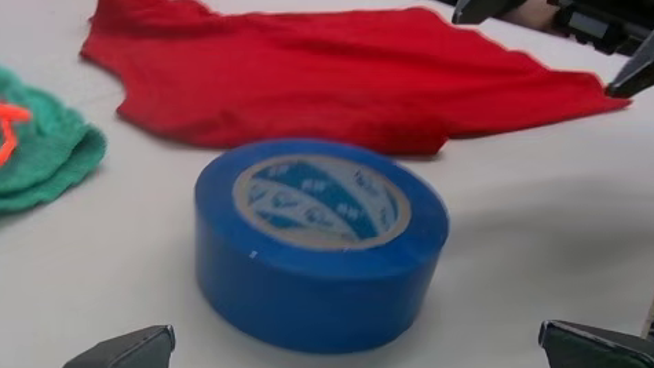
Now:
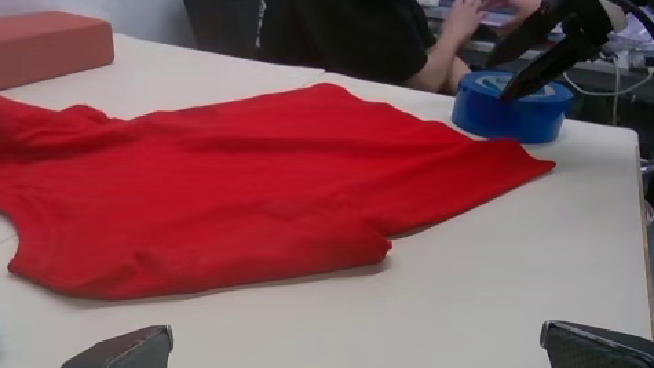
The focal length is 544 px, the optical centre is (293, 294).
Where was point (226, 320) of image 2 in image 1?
hidden
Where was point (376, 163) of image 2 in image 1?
[452, 77]
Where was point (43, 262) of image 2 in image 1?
[145, 111]
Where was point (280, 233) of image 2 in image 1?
[349, 116]
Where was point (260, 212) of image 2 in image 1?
[335, 100]
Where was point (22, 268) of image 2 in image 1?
[128, 112]
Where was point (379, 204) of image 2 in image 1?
[445, 110]
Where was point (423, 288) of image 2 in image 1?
[468, 179]
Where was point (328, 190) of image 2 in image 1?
[400, 92]
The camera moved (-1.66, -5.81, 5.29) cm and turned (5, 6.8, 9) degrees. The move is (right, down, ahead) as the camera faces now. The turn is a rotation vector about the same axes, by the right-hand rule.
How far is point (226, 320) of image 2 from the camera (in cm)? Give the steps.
Match in image 1: hidden, so can't triangulate
Depth: about 30.6 cm
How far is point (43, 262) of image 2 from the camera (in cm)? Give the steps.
Match in image 1: (145, 111)
Lens distortion: small
Without the rotation = (145, 111) rotated by (-5, -6.8, -9) degrees = (54, 186)
Shift in y = 186 - 262 = -76 px
Pixels from centre = 186 - 294 = -108 px
Depth = (focal length * move down - pixels from centre * move ahead) / shift = (544 * (-5.81) - (-108) * 5.29) / (-76) = (-3160.64 - (-571.32)) / (-76) = -2589.32 / (-76) = 34.1 cm
